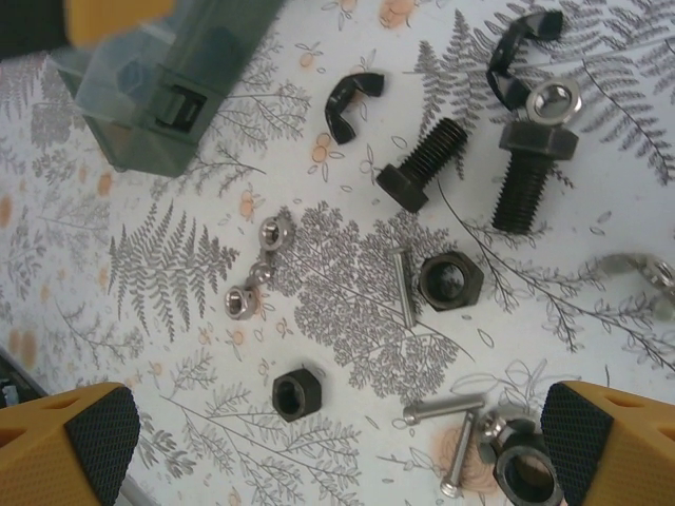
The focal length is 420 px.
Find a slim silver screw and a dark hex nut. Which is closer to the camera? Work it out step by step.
Slim silver screw: at (397, 255), depth ~ 18.9 cm
Dark hex nut: at (296, 390), depth ~ 22.3 cm
Compare the depths: 18.9 < 22.3
Answer: slim silver screw
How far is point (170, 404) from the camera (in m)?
0.288
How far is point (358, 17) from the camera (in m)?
0.220
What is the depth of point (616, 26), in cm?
15.3
